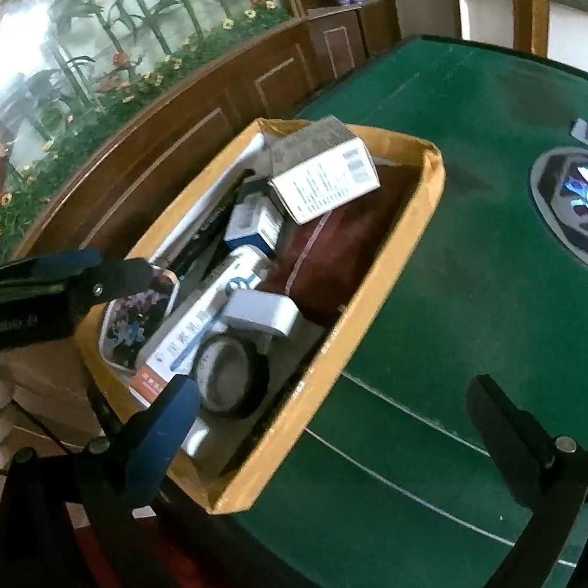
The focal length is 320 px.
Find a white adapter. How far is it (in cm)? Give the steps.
Location: (263, 316)
Edge pixels: (257, 330), (265, 292)
Size in pixels = sqrt((265 - 257)**2 + (330 - 292)**2) = 39 px
Real size ~ 2.6 cm
Depth = focal length * real size / size in pixels = 320 * 2.6 / 39 = 21.3 cm
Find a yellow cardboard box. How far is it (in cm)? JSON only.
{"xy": [388, 264], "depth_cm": 22.1}
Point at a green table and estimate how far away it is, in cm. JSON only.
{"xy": [492, 295], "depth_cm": 22.2}
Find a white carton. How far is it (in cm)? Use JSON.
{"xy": [326, 176], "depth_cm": 21.6}
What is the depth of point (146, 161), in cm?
77.5
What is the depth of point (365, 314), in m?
0.217
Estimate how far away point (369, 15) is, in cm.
105.6
